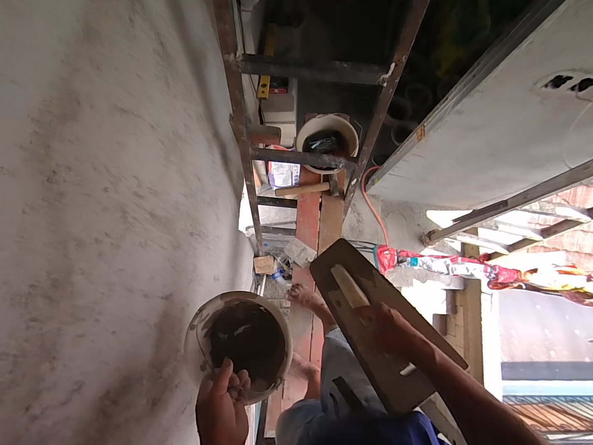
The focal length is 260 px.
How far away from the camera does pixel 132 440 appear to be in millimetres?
554

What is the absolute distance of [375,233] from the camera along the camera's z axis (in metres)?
2.34

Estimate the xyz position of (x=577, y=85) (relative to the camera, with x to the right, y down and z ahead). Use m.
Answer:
(0.952, -0.464, 0.868)

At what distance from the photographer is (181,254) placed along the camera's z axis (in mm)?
727

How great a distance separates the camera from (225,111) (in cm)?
101.2

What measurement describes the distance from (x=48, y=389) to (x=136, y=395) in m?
0.26

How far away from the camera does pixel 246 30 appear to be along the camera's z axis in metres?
1.09

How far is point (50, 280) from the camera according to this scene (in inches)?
13.27

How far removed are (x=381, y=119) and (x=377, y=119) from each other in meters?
0.01

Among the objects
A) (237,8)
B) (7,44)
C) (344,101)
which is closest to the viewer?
(7,44)

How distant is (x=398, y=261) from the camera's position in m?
1.88

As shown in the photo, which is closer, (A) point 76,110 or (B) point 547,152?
(A) point 76,110

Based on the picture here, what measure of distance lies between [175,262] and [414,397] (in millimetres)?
620

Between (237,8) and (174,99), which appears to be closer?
(174,99)

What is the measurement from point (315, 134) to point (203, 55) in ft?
1.66

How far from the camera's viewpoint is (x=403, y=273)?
259.9 centimetres

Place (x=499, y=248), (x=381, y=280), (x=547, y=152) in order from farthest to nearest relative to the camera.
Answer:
(x=499, y=248) → (x=547, y=152) → (x=381, y=280)

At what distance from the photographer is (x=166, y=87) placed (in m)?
0.59

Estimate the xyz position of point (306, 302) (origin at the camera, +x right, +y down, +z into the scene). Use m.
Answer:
(0.044, 0.349, 1.110)

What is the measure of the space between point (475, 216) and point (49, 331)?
2.20 m

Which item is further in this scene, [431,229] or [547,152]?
[431,229]

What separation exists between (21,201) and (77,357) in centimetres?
24.8

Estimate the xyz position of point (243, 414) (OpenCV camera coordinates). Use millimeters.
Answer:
(-89, 323, 430)
